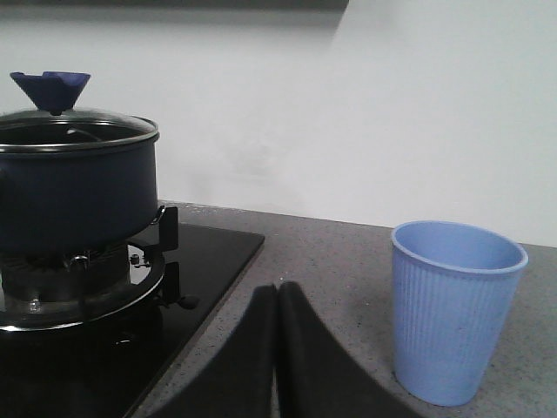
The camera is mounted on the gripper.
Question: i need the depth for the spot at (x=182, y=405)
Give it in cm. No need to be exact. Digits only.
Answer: 6

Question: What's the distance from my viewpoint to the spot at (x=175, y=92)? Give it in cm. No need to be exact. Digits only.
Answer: 61

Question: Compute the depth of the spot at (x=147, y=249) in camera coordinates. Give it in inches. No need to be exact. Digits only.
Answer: 18

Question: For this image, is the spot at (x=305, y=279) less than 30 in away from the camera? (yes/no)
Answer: yes

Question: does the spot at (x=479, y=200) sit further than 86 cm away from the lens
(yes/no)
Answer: no

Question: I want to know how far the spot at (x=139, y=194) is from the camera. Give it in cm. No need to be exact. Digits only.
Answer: 37

